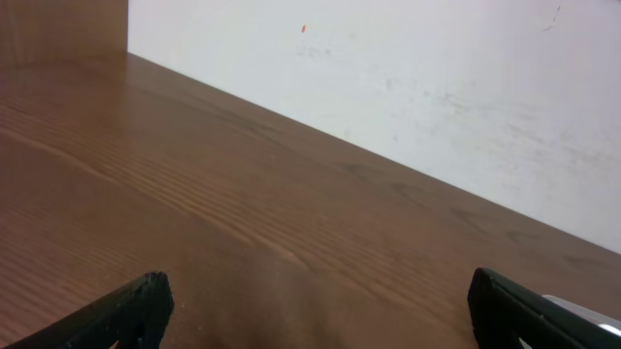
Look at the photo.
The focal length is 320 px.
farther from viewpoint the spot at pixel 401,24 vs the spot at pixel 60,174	The spot at pixel 401,24
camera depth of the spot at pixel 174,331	9.2 inches
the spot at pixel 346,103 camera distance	23.8 inches
